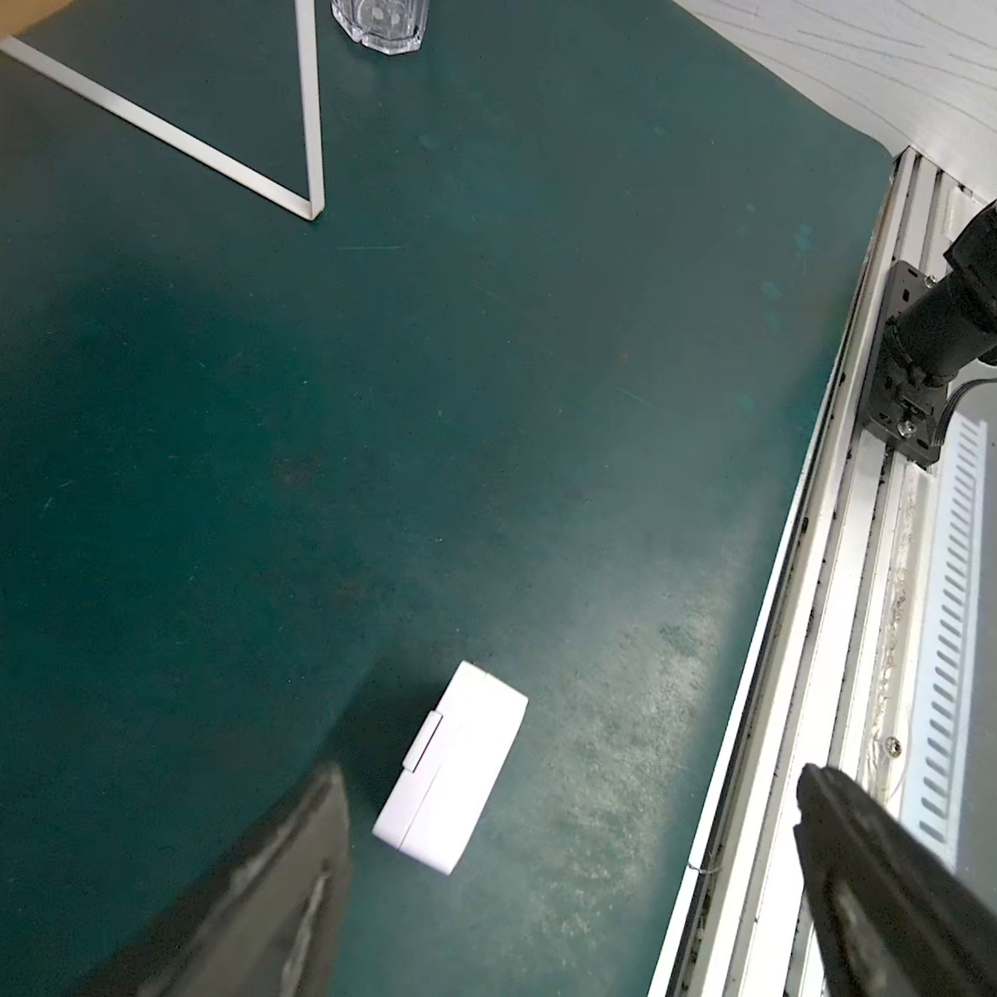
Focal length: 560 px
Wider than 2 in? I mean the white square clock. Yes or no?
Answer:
No
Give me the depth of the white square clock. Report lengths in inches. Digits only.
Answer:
7.8
